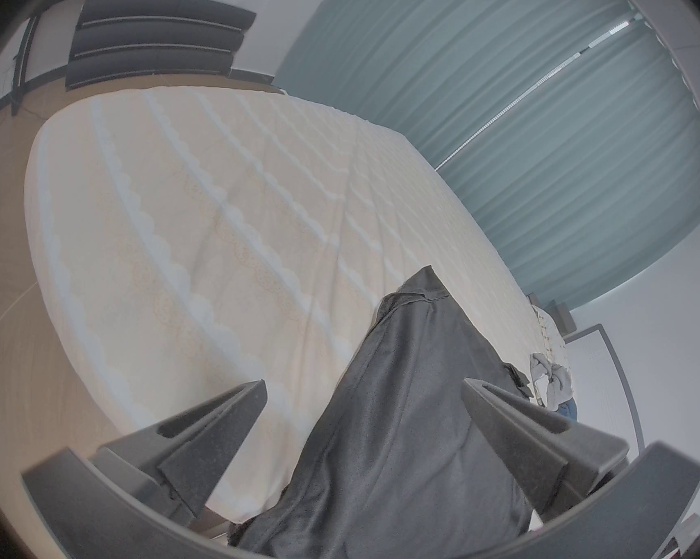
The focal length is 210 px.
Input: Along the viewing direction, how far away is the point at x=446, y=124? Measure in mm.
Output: I'd say 1135 millimeters.
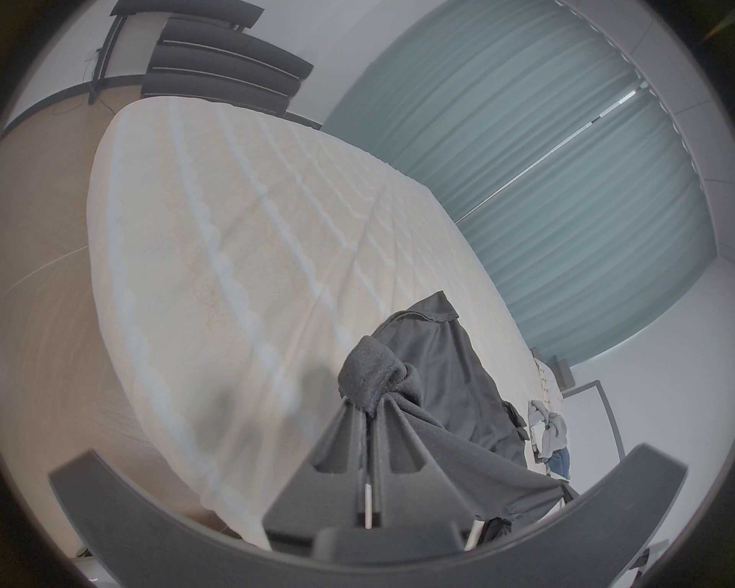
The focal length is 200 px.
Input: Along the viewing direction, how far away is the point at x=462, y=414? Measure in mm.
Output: I'd say 233 millimeters.
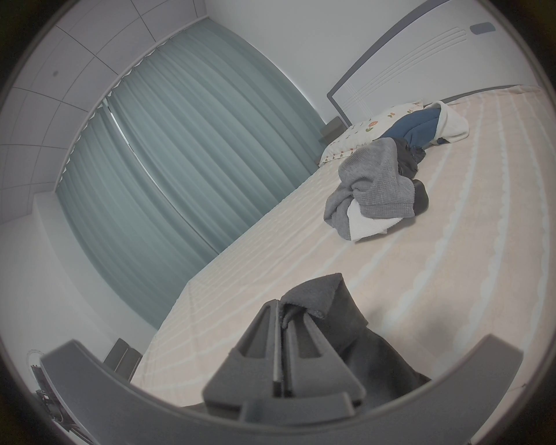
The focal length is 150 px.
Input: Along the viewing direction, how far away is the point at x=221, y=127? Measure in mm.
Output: I'd say 1182 millimeters.
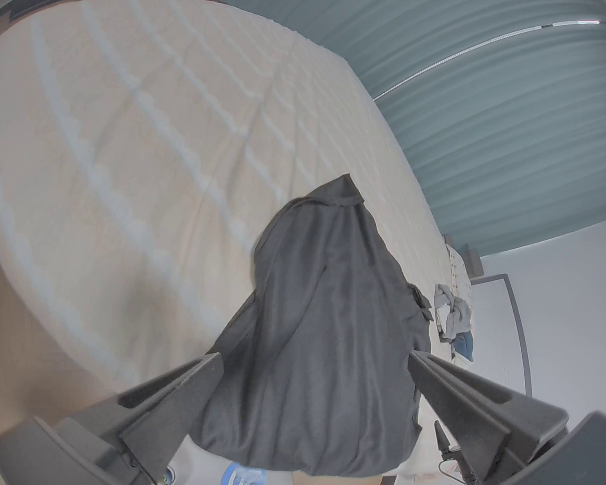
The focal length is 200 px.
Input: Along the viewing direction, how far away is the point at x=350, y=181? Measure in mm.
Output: I'd say 358 millimeters.
